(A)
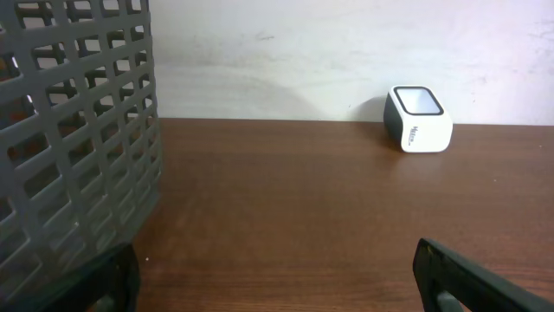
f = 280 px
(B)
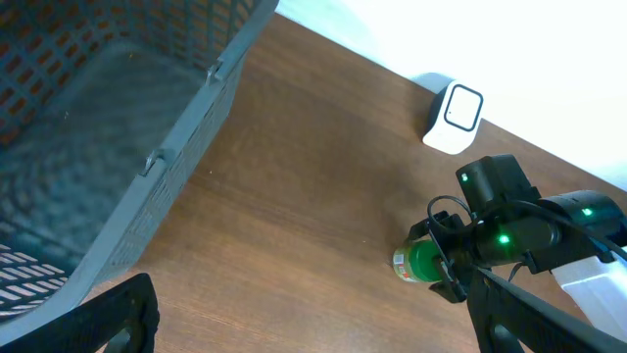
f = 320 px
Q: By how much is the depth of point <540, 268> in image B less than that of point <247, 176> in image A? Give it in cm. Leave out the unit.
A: 12.2
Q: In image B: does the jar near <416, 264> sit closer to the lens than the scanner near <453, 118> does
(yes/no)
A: yes
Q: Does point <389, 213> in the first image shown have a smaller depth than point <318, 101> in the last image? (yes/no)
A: yes
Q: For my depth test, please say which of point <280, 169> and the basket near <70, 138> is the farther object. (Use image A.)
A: point <280, 169>
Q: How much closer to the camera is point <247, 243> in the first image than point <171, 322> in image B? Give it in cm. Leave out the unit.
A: 14.0
